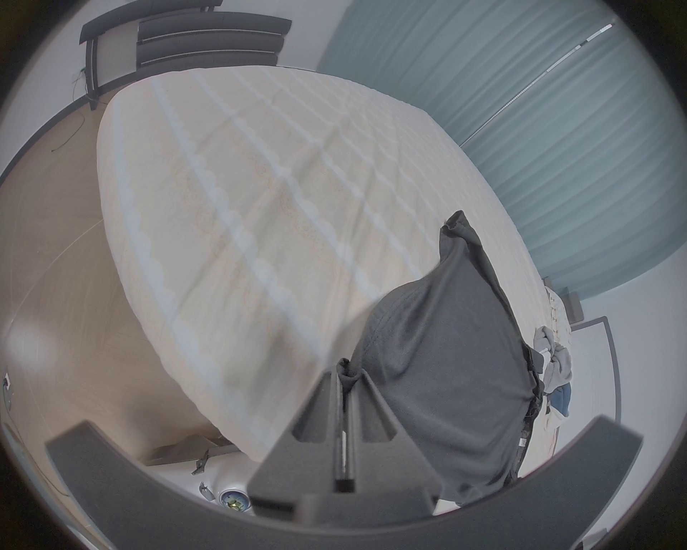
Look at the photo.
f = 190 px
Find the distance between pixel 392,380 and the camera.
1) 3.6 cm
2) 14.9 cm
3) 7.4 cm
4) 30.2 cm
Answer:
2)
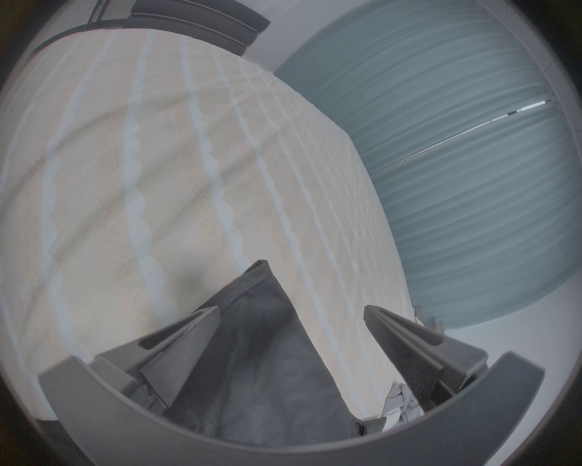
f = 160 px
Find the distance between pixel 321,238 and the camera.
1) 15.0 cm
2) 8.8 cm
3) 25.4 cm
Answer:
3)
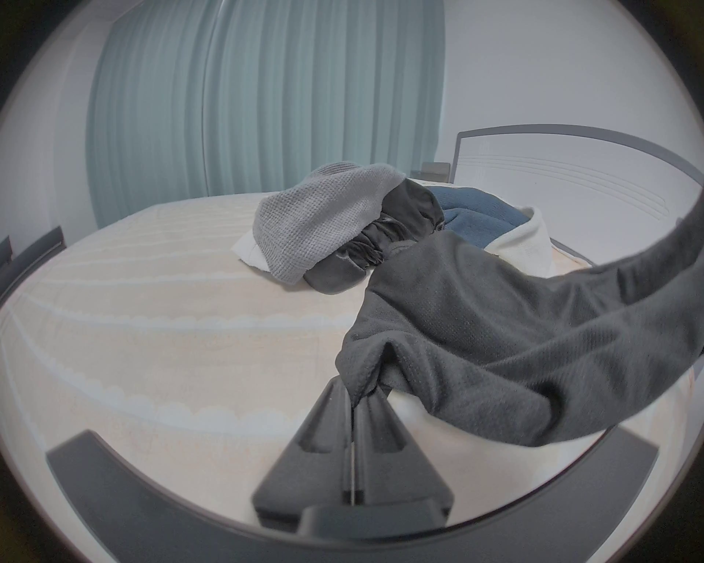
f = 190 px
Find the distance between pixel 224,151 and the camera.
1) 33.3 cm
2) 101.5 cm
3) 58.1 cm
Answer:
2)
